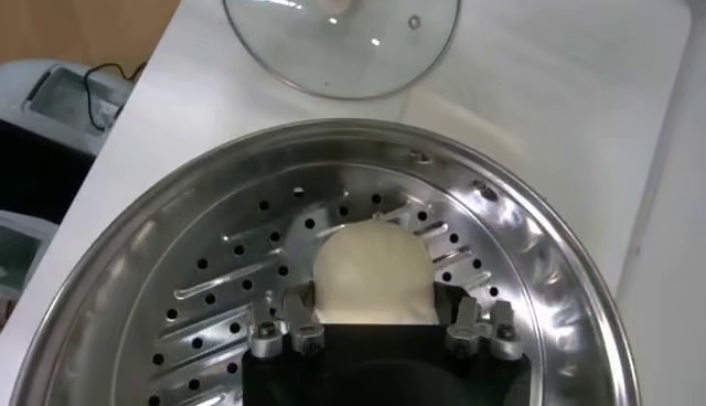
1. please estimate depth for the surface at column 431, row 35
I'd estimate 43.0 cm.
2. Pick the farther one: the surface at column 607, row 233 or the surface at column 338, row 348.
That's the surface at column 607, row 233.
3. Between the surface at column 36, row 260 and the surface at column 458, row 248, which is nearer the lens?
It's the surface at column 458, row 248.
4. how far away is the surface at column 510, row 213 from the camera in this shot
Close to 21.0 cm.
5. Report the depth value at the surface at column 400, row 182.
I'd say 25.1 cm.
